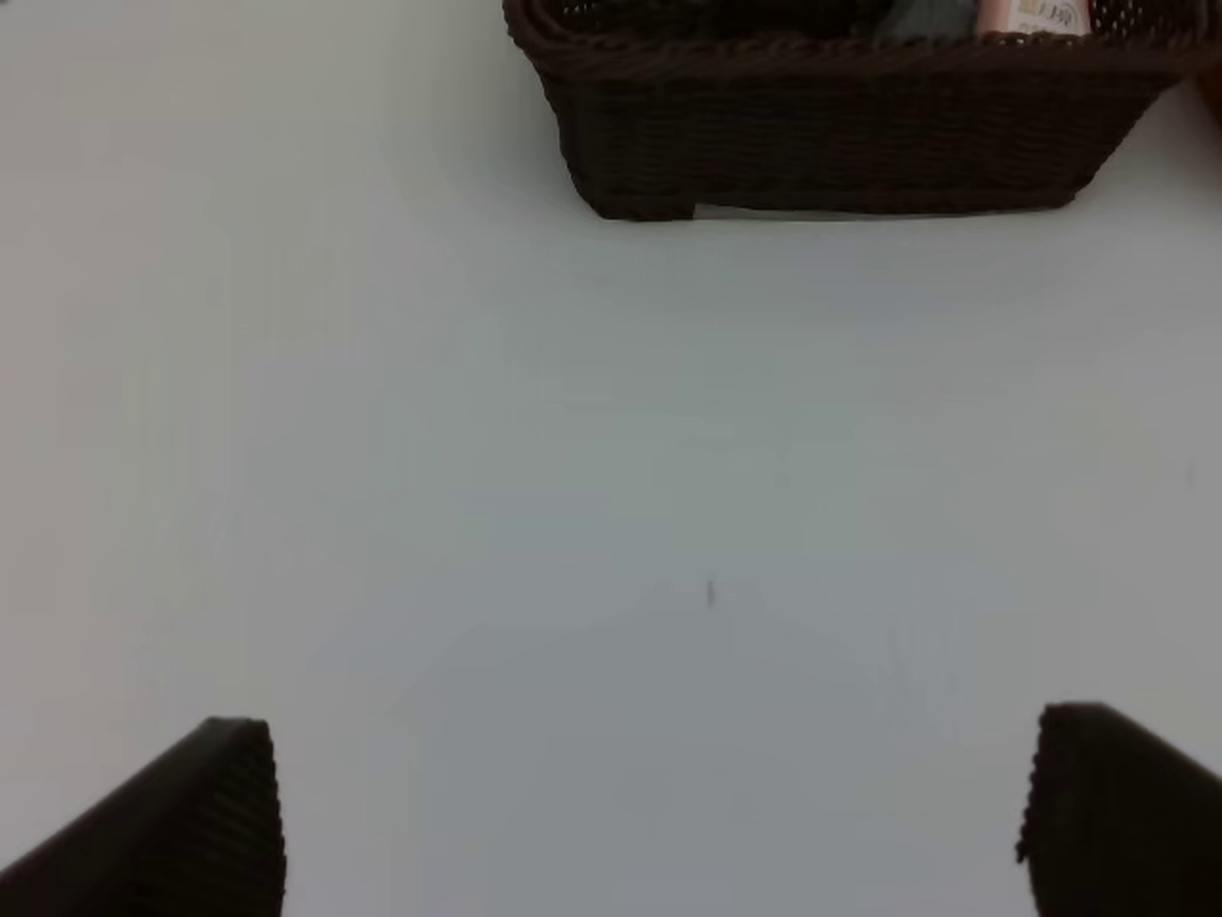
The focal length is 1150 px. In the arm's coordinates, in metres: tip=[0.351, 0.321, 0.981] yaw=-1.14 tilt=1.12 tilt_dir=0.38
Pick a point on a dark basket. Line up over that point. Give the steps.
Dark basket: at (842, 134)
Spot straight below the gripper: below the image
Error right in the image ~ 0.106 m
Error up in the image ~ 0.363 m
Image right, in the arm's axes = (cos(yaw), sin(yaw)) = (cos(-1.14), sin(-1.14)) = (0.418, -0.909)
Image up, in the arm's axes = (-sin(yaw), cos(yaw)) = (0.909, 0.418)
Move = error right * image right + error up * image up = 0.106 * (0.418, -0.909) + 0.363 * (0.909, 0.418) = (0.374, 0.055) m
Goal = tip + move = (0.351, 0.321) + (0.374, 0.055) = (0.725, 0.376) m
Length of the move = sqrt(0.374**2 + 0.055**2) = 0.378 m
Lined up before moving (within 0.02 m)? 0.378 >= 0.02, so no
